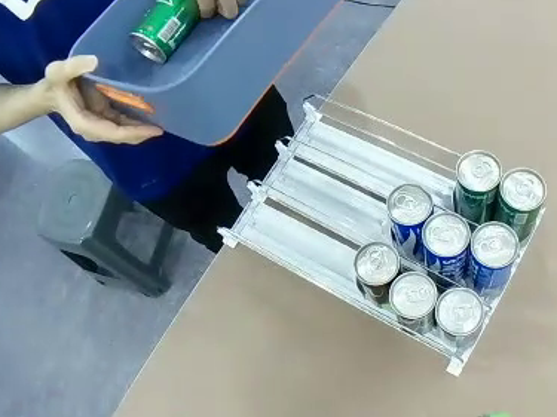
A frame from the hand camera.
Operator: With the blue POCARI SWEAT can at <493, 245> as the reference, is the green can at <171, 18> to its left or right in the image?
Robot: left
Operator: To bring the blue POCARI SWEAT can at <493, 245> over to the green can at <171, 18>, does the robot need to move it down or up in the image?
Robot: up
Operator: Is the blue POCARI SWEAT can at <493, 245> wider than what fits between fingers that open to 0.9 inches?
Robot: yes
